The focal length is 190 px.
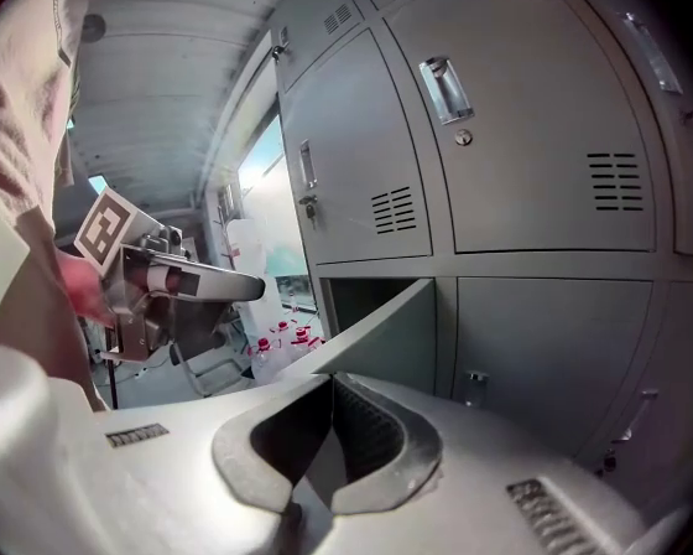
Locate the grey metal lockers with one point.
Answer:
[519, 149]

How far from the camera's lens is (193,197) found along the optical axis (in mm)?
3228

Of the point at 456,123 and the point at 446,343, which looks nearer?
the point at 456,123

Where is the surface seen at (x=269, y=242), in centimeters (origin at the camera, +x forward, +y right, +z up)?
(212.7, -93.0, 42.9)

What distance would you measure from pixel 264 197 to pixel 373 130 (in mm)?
2109

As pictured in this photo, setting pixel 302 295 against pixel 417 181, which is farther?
pixel 302 295

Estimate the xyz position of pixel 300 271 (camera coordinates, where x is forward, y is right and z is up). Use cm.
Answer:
(184.0, -46.5, 5.6)

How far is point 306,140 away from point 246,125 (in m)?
2.144

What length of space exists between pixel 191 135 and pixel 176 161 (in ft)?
2.272

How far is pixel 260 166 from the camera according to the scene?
1872 mm

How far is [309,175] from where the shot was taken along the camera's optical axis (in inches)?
14.43

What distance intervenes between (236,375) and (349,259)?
190.1 cm

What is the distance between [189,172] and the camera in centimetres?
243.5

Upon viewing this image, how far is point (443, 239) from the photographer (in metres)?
0.234

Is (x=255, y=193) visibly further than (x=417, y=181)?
Yes

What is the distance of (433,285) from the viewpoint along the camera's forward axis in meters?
0.257

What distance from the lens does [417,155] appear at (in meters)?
0.222

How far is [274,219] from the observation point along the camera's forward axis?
1.917 m
